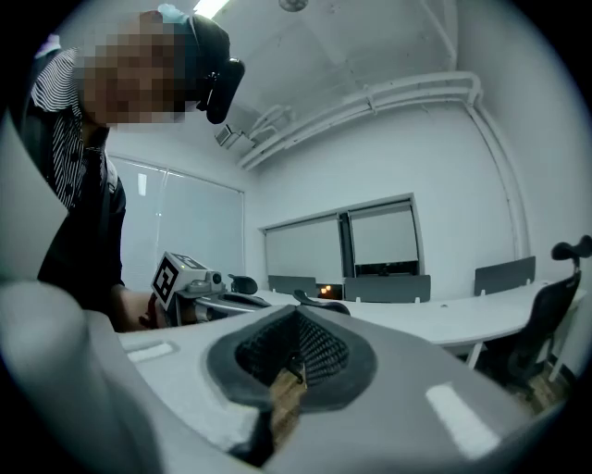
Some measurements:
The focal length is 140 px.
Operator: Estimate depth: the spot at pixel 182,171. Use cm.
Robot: 143.8 cm.
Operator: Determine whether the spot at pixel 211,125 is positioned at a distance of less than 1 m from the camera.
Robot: No.
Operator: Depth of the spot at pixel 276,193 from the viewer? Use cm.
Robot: 221.0 cm.
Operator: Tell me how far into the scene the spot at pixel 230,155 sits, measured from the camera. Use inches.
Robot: 81.3 in.
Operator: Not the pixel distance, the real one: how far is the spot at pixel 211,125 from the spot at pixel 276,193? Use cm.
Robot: 164.7 cm.
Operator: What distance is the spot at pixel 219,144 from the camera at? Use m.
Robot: 1.899 m.
